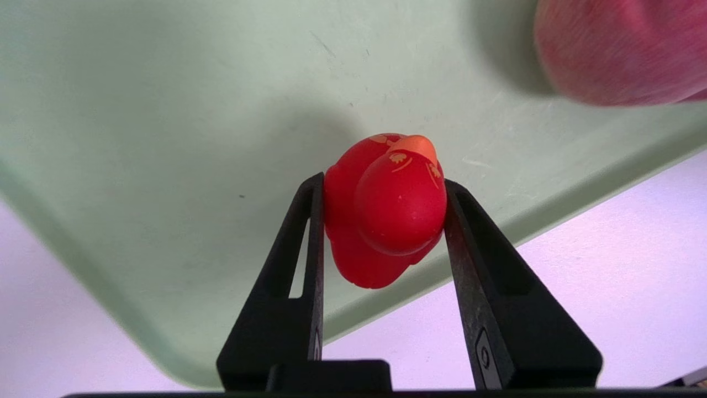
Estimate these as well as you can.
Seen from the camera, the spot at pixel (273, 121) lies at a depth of 6.0 in.
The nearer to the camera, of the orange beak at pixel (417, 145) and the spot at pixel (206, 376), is the orange beak at pixel (417, 145).
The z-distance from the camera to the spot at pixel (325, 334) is 7.2 in.
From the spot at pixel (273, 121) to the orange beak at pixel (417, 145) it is 2.6 in.
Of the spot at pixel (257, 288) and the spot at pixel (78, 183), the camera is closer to the spot at pixel (257, 288).
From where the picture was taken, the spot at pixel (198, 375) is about 7.5 in away.
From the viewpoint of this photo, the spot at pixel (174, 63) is 5.7 in away.
